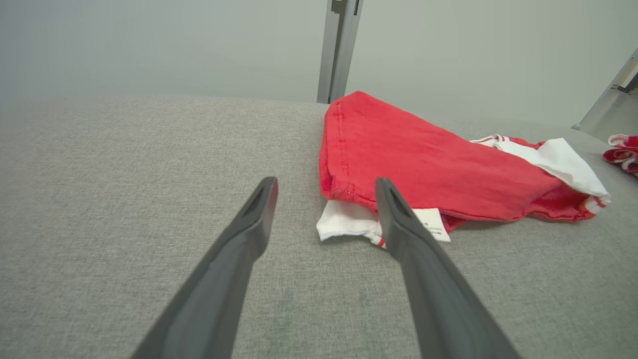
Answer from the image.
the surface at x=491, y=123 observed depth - 417 millimetres
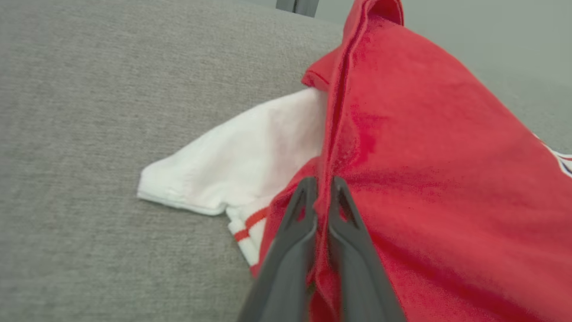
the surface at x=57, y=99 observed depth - 136 millimetres
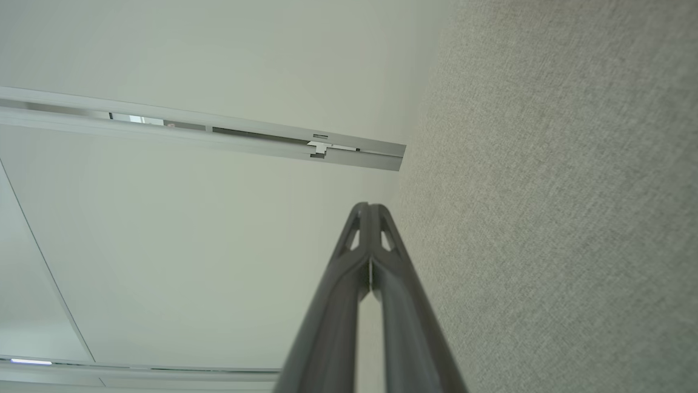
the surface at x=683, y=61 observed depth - 97 millimetres
